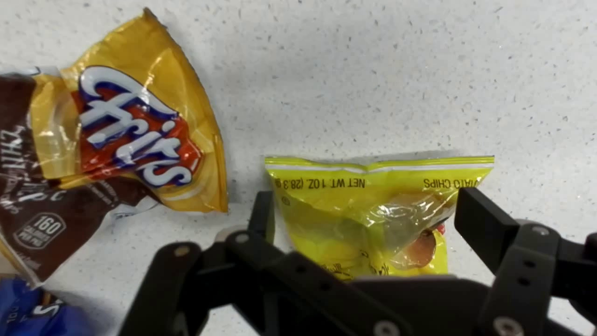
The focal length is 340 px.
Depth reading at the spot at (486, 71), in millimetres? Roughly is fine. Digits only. 194
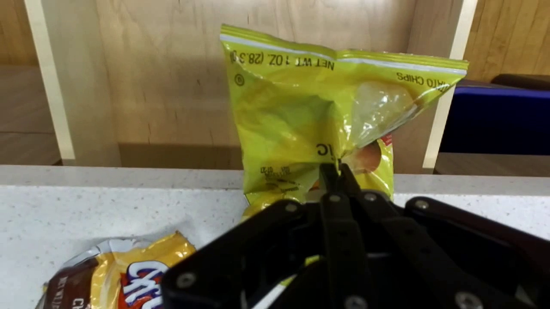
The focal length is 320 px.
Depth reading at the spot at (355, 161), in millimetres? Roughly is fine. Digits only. 168
